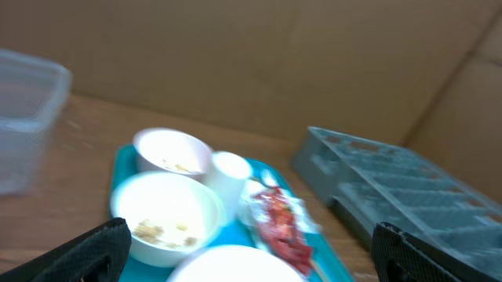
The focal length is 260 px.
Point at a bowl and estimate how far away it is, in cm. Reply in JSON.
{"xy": [158, 196], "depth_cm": 31.3}
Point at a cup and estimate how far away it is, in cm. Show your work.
Position in the image: (230, 171)
Edge pixels: (204, 179), (240, 193)
Size in the image = sqrt((240 - 204)**2 + (193 - 179)**2) = 39 px
Real size ~ 5.3 cm
Distance from the camera = focal length * real size / size in the image = 260 * 5.3 / 39 = 35.3 cm
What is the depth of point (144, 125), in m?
0.51
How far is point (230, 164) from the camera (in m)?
0.35
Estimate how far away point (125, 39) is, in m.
0.49
